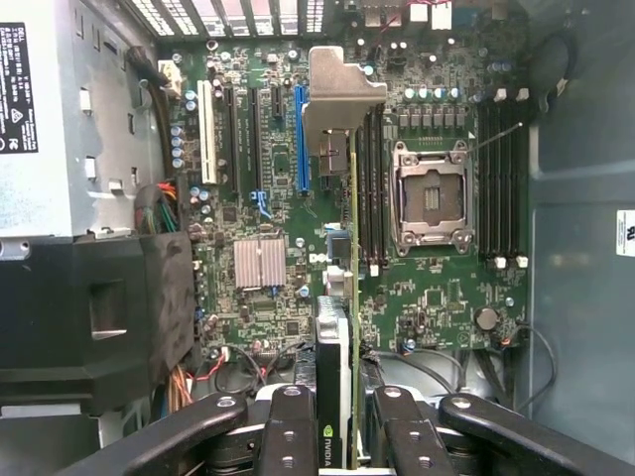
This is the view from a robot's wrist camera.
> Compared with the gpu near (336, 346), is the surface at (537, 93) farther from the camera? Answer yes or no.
Yes
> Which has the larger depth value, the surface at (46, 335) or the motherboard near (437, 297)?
The motherboard near (437, 297), it's more distant.
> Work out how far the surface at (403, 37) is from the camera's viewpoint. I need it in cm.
About 33.6 centimetres.
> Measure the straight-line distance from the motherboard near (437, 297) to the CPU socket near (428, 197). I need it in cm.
Around 9.3 centimetres, point to point.
